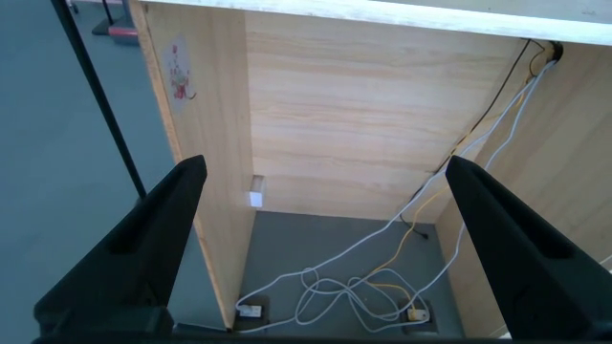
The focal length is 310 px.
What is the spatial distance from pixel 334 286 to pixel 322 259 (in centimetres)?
10.2

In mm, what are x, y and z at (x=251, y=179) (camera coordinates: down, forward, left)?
(-3, 1074, 184)

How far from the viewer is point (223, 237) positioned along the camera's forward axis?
75.4 centimetres

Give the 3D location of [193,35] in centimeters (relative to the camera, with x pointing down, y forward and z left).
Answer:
(-20.1, 44.8, 15.7)

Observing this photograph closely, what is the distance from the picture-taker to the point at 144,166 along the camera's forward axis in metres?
1.387

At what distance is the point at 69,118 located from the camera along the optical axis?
4.890 feet

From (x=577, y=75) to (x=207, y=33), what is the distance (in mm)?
784

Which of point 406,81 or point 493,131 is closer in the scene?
point 406,81

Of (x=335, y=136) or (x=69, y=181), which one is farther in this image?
(x=69, y=181)

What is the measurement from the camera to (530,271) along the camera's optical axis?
0.085m

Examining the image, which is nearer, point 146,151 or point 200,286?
point 200,286

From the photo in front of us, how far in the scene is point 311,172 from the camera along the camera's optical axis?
111.7 cm

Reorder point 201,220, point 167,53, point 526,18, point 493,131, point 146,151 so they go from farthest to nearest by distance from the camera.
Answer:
point 146,151 → point 493,131 → point 201,220 → point 167,53 → point 526,18

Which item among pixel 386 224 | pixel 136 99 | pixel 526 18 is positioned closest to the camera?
pixel 526 18

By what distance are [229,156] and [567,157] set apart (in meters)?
0.759

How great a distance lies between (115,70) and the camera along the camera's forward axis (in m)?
1.778

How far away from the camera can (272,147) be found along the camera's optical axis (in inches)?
40.99

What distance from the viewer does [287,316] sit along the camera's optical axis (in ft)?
3.419

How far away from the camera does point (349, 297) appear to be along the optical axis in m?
1.089

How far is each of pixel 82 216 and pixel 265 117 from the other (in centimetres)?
79.8

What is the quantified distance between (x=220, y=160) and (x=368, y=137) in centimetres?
51.6

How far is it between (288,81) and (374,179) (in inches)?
18.40

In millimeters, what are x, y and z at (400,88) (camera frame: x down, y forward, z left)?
(-252, 887, -256)
